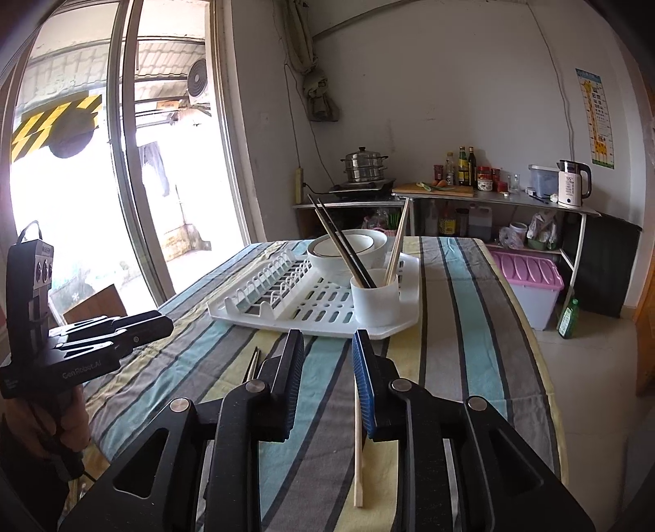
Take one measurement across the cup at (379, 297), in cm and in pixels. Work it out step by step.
Physical size ≈ 6.4 cm
Edges: (352, 299), (399, 296)
Size in pixels = √((399 - 352)² + (299 - 296)²) = 47 px
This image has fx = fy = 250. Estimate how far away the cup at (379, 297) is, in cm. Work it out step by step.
Distance from the camera = focal length · physical size / size in pixels = 250 · 6.4 / 47 = 34.0 cm
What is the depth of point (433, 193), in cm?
113.7
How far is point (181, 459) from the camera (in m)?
0.045
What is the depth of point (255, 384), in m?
0.077
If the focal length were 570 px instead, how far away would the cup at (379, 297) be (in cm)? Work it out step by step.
Distance from the camera = focal length · physical size / size in pixels = 570 · 6.4 / 47 = 77.6 cm
